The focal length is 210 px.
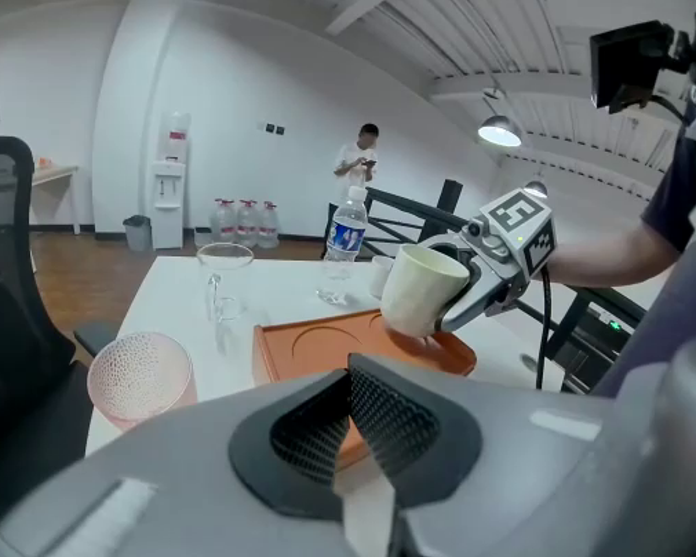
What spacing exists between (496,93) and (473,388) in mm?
2737

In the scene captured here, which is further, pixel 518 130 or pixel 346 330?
pixel 518 130

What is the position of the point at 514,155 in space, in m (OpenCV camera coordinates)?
(3.813, -2.689, 3.516)

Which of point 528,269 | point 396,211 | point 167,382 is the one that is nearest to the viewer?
point 167,382

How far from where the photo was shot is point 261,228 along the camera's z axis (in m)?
2.23

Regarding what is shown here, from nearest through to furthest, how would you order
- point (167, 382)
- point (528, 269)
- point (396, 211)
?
point (167, 382), point (528, 269), point (396, 211)

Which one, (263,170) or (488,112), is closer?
(263,170)

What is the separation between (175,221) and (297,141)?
5.166 feet

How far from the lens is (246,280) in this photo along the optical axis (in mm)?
288

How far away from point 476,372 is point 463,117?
4.20m

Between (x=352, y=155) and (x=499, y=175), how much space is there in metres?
4.34

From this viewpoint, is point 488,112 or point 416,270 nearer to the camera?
point 416,270

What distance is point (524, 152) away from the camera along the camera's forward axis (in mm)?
3140

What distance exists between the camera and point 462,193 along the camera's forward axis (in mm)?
3682

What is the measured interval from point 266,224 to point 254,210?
210 millimetres

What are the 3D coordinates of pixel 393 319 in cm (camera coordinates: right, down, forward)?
(5.4, 4.9, 24.4)

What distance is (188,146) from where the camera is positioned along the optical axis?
155.4cm

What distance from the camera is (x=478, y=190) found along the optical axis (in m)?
3.90

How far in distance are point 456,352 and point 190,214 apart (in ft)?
8.64

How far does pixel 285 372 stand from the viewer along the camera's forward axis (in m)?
0.18

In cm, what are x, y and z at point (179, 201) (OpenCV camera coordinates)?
(-156.8, -68.6, 153.3)

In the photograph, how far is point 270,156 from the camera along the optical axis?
6.665 ft

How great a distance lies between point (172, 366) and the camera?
0.424 feet
